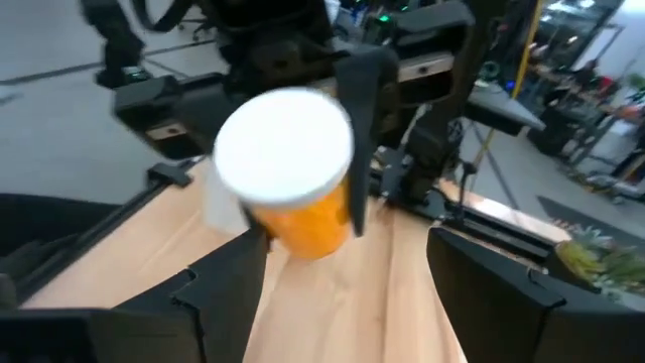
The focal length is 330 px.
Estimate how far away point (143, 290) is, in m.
0.331
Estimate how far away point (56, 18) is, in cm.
289.7
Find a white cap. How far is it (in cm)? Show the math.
Location: (283, 151)
Edge pixels: (215, 147), (353, 147)
Apparent size = 353 - 215 = 138 px
Actual size ≈ 4.7 cm
Distance from the camera = focal length × actual size / apparent size = 330 × 4.7 / 138 = 11.2 cm
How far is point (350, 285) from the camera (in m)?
0.418
